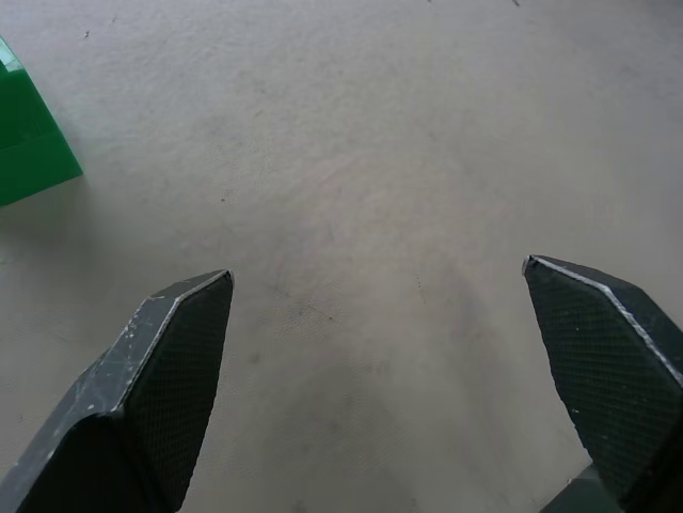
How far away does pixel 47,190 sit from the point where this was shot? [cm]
Pixel 47,190 has a depth from the camera of 12.1 cm.
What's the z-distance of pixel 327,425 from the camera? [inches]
From the viewpoint of this photo, pixel 327,425 is 4.1 in away.
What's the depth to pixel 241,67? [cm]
The estimated depth of pixel 241,67 from the camera is 16.0 cm.
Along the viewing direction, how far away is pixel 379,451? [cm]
From where the picture was taken, pixel 379,451 is about 10.4 cm away.
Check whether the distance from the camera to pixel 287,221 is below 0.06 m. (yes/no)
no
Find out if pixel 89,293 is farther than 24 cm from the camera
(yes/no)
no
